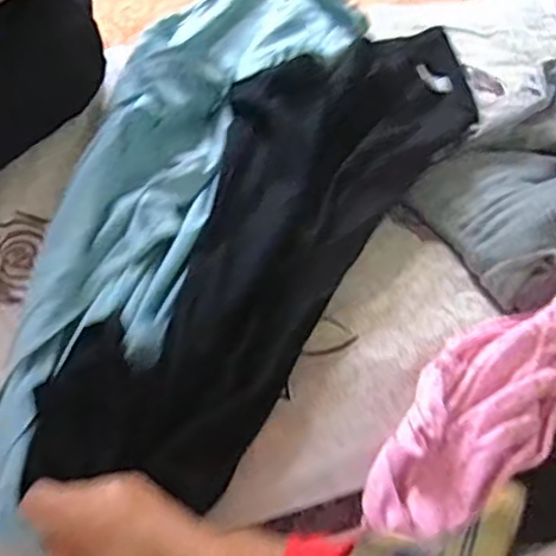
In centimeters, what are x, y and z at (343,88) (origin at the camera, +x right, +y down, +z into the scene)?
(5.9, -17.4, 66.2)

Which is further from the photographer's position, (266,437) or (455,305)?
(455,305)

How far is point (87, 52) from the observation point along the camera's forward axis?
2.098 ft

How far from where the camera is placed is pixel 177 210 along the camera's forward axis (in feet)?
1.852

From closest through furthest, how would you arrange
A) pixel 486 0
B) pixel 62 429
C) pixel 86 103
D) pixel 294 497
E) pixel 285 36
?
pixel 62 429, pixel 294 497, pixel 86 103, pixel 285 36, pixel 486 0

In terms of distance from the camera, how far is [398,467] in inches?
19.04

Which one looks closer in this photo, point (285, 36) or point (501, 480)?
point (501, 480)

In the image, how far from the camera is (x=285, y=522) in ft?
1.538

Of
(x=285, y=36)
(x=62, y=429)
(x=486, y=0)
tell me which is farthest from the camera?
(x=486, y=0)

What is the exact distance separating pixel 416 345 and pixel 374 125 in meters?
0.221

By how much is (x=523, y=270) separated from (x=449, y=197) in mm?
100

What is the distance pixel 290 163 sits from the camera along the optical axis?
60.3 centimetres

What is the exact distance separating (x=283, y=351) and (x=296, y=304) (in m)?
0.038

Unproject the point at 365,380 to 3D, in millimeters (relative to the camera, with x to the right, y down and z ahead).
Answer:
(65, 79, 532)

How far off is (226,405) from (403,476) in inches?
5.20

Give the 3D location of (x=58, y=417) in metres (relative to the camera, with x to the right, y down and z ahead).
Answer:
(-0.138, 0.088, 0.426)

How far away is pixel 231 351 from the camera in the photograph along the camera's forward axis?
48.6 centimetres

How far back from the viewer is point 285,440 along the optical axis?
493mm

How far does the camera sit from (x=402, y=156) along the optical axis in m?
0.649

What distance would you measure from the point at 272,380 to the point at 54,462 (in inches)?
6.39

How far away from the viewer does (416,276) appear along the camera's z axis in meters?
0.594

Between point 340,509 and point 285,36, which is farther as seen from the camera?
point 285,36

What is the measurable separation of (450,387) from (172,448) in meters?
0.206
